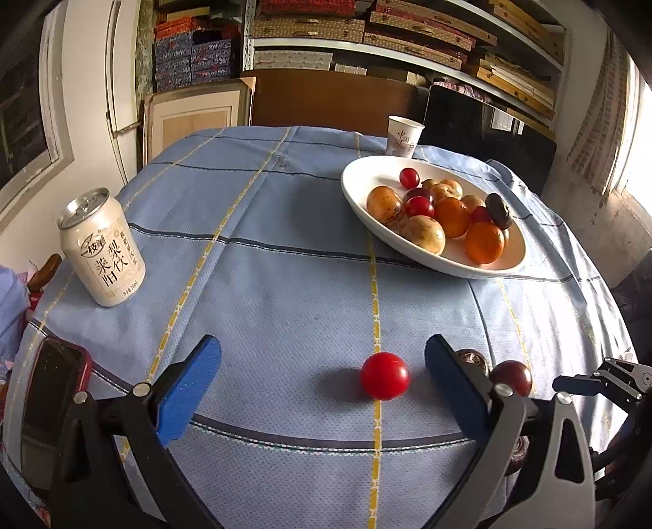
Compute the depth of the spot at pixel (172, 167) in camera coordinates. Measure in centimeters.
33.6

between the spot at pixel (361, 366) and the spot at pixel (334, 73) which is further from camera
spot at pixel (334, 73)

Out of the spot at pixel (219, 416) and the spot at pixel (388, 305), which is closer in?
spot at pixel (219, 416)

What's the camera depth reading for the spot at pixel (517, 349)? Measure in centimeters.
17.5

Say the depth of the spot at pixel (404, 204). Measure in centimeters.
24.9

